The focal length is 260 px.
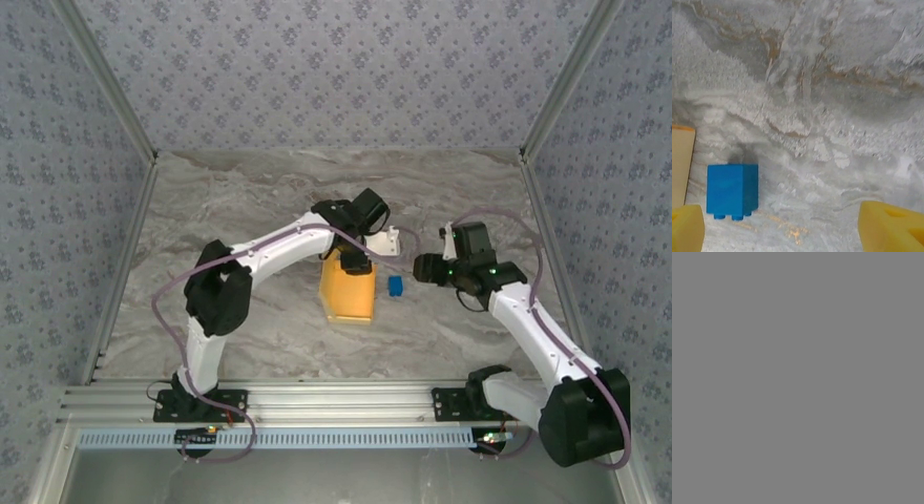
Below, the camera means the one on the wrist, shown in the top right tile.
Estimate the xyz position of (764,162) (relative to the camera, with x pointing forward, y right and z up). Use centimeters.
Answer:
(22.8, -3.0, -3.2)

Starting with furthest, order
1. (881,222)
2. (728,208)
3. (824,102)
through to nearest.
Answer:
(824,102) > (728,208) > (881,222)

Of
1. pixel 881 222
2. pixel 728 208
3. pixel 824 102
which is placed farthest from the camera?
pixel 824 102

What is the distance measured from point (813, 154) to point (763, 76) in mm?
85

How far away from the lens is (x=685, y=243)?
0.08m

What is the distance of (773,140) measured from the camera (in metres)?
0.23

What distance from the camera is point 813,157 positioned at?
0.22 meters

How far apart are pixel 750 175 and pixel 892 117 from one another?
0.399 ft

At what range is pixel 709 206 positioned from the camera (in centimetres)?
20.1

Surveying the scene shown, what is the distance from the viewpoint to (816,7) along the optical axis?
233 millimetres

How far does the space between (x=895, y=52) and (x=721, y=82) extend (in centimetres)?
15.8

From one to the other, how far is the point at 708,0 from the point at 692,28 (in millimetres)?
34

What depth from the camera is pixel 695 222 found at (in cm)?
8.6

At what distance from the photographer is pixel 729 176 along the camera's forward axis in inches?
7.85

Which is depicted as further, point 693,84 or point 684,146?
point 693,84

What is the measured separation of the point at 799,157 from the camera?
221 mm

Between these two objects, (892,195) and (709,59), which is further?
(709,59)

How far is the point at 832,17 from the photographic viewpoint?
9.00 inches

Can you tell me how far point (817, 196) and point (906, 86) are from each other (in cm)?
11.2

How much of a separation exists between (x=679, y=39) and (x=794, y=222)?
21.8cm

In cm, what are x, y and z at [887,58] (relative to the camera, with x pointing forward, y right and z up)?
(21.4, 7.2, 5.5)

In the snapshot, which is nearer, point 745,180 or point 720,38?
point 745,180

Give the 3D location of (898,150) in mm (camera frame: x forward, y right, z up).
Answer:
(204, 76, -19)
